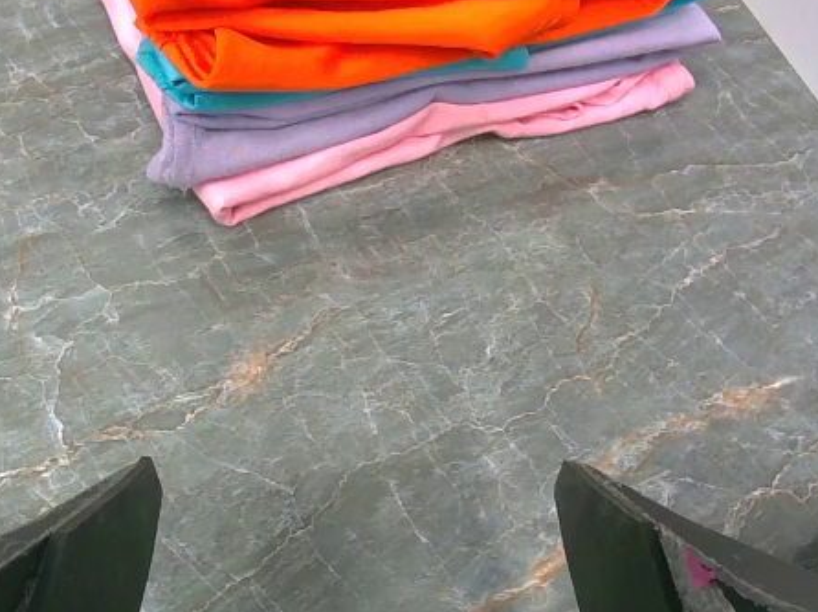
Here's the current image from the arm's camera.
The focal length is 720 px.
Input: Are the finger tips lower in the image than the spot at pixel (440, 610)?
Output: no
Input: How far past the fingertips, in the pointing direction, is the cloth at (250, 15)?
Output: 14.9 centimetres
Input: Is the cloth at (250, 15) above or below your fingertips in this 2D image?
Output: above
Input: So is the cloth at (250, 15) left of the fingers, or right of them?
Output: left
